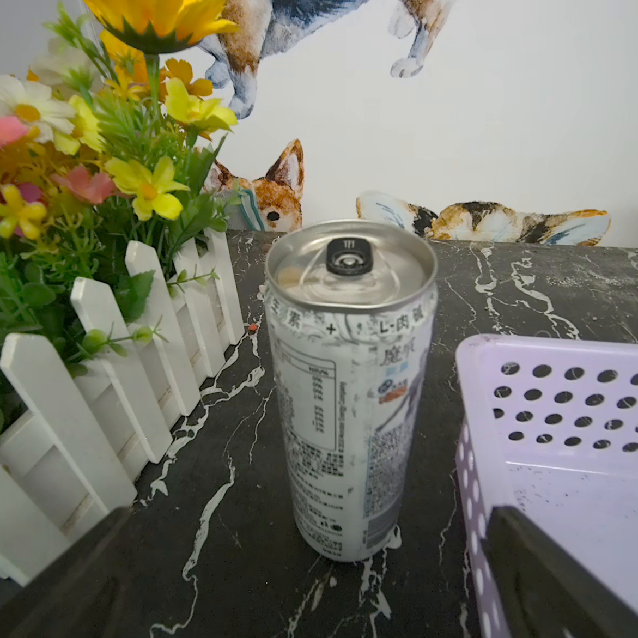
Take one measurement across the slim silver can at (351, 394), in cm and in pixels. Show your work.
Actual size ≈ 14.6 cm
Edges: (351, 220), (351, 560)
Size in the image = 560 − 220 = 340 px
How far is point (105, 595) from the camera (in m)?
0.082
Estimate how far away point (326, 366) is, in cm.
10.7
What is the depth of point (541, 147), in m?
0.399
